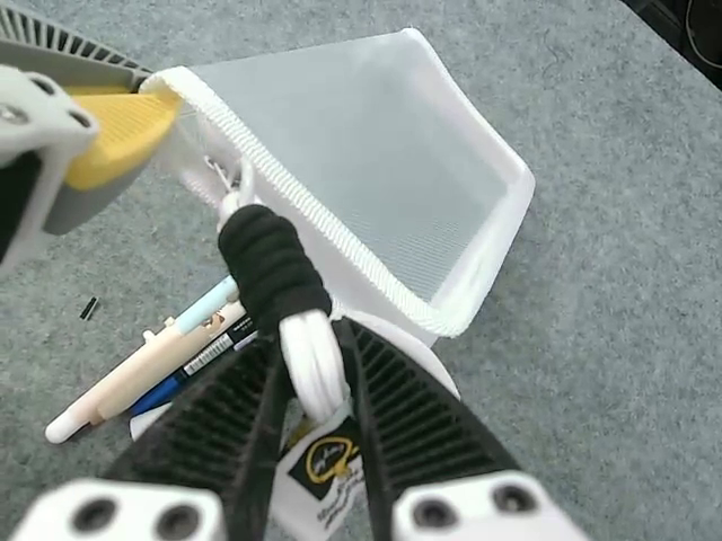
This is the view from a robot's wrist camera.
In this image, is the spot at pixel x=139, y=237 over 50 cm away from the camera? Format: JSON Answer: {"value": false}
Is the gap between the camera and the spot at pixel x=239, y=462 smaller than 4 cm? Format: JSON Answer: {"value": false}
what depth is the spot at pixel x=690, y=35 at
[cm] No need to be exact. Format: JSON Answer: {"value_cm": 109}
